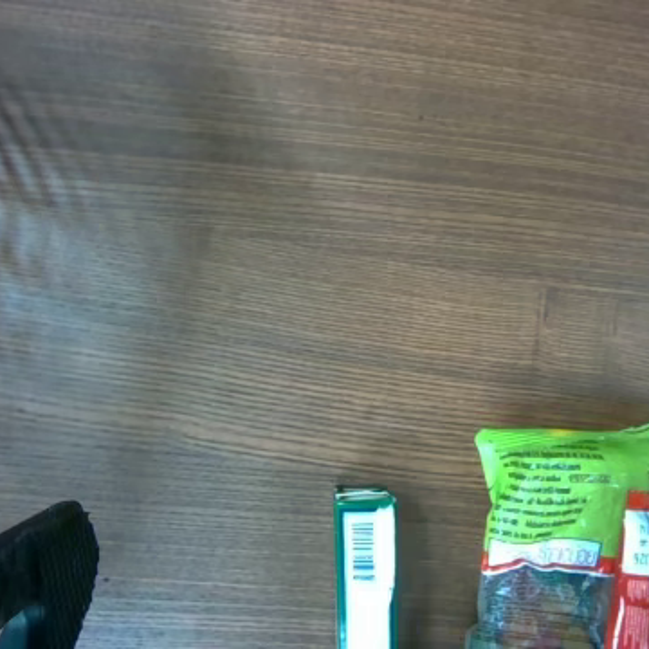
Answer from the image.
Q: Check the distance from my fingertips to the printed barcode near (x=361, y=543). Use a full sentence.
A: The distance separating the printed barcode near (x=361, y=543) from the fingertips is 15.1 cm.
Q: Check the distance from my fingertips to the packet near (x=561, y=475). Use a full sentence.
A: The distance separating the packet near (x=561, y=475) from the fingertips is 16.3 cm.
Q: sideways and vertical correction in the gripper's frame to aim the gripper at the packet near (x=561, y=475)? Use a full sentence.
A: The sideways and vertical offset from the gripper's axis to the packet near (x=561, y=475) is 7.1 cm right and 8.8 cm down.
